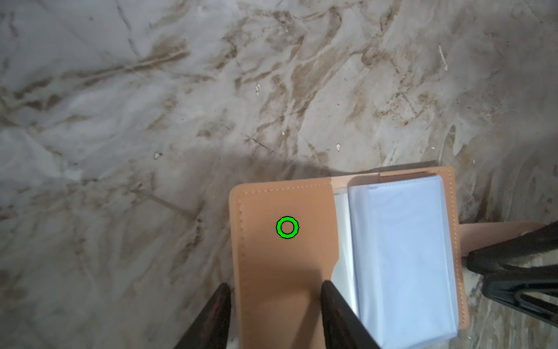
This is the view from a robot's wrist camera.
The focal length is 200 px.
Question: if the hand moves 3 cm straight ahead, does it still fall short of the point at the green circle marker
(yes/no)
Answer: no

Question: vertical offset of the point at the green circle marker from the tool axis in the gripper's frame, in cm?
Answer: up by 2.3

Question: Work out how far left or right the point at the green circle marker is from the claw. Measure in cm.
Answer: right by 0.6

